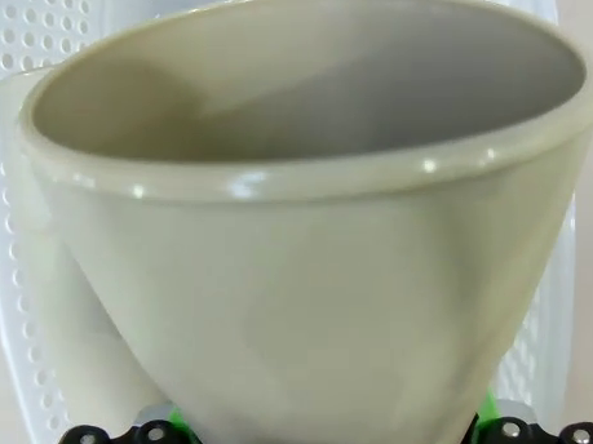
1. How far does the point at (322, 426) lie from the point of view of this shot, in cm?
around 6.7 centimetres
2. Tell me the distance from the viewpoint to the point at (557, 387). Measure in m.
around 0.172 metres
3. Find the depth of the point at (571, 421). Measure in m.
around 0.170 metres
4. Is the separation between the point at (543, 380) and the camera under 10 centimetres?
no
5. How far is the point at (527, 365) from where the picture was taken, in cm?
around 17.6 centimetres
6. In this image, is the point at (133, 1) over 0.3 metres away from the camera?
no
